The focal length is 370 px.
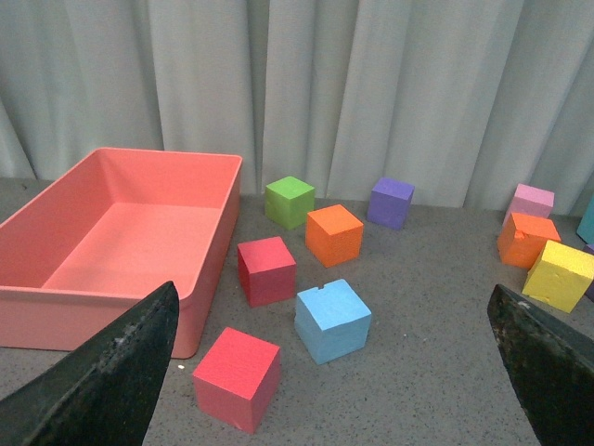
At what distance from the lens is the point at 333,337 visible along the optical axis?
0.388 meters

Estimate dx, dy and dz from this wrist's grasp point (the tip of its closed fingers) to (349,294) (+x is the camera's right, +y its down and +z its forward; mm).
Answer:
(49, 55, 315)

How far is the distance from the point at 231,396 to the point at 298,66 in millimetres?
475

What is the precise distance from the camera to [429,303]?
496 mm

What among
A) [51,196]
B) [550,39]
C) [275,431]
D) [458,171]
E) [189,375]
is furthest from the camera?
[458,171]

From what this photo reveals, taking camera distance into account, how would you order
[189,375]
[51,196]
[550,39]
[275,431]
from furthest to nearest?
[550,39] > [51,196] > [189,375] > [275,431]

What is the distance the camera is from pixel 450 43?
0.554 meters

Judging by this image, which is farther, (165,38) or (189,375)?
(165,38)

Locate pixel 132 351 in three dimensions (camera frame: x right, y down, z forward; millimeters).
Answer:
(-33, 25, 74)

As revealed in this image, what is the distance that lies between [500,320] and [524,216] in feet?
1.894

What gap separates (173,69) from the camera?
0.592 m

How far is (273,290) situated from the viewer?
0.467 metres

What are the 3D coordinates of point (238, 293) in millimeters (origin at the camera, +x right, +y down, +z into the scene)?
(-77, 86, 491)

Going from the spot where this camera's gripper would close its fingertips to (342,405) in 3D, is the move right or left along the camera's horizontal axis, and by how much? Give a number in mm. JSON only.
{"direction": "right", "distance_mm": 36}

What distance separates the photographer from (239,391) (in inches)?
12.32

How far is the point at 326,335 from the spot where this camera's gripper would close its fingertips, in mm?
294

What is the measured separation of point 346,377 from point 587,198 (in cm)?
62.3

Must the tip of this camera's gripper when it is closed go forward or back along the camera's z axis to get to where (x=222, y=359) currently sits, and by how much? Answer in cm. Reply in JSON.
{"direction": "forward", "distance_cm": 23.5}

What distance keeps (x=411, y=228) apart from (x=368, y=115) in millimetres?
207

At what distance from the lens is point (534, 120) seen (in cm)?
61.2

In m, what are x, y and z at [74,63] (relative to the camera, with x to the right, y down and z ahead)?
(-0.371, -0.276, 0.614)

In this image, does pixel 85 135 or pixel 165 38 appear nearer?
pixel 165 38

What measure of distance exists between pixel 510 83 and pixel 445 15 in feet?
0.545

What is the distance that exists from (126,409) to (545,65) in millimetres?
714

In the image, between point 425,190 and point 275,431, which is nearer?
point 275,431

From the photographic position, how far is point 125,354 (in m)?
0.072

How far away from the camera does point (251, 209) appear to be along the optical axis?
2.205ft
